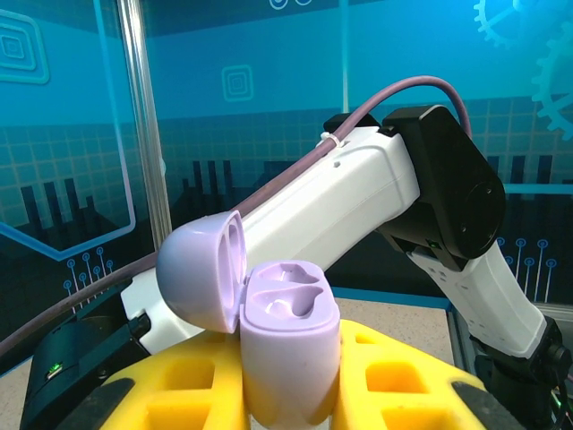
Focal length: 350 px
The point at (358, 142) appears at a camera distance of 21.5 cm.
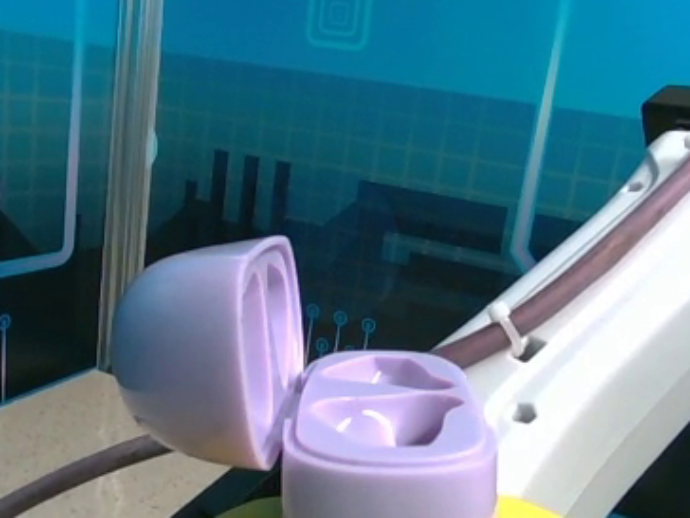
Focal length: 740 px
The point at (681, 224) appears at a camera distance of 20.7 cm.
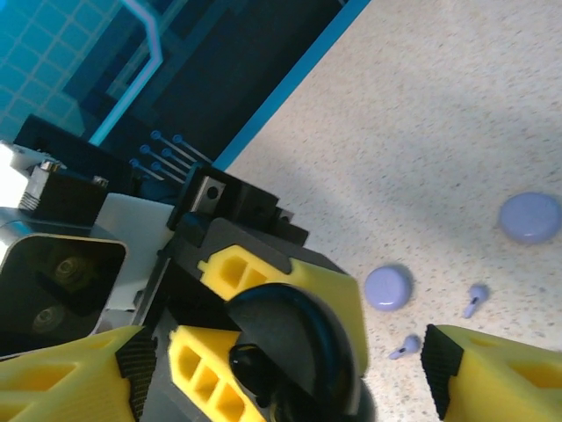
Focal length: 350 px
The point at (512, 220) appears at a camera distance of 32.2 cm.
